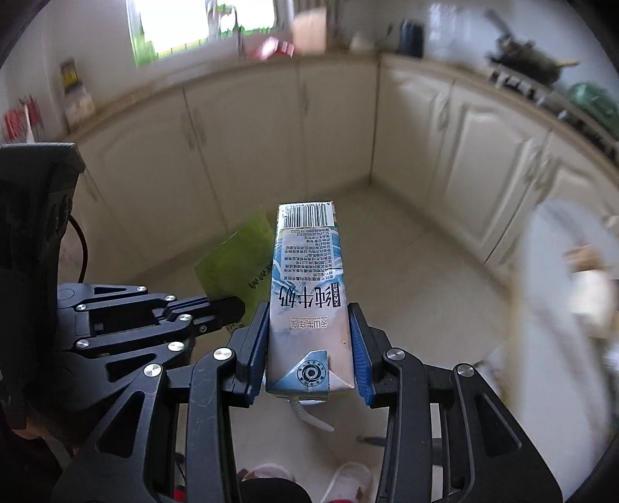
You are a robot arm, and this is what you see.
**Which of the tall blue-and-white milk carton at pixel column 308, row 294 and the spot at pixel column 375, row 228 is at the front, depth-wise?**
the tall blue-and-white milk carton at pixel column 308, row 294

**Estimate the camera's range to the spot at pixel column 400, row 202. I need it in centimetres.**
120.1 centimetres

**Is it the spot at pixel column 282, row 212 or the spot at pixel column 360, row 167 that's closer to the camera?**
the spot at pixel column 282, row 212

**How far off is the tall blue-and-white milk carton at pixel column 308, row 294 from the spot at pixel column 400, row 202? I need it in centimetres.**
123.1 centimetres

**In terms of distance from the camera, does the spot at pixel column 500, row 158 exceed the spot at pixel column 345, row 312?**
yes

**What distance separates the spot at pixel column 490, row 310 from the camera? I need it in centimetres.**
72.9 centimetres

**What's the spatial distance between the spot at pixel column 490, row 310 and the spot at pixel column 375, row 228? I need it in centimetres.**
65.4 centimetres

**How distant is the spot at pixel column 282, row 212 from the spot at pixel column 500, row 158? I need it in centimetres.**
87.4 centimetres

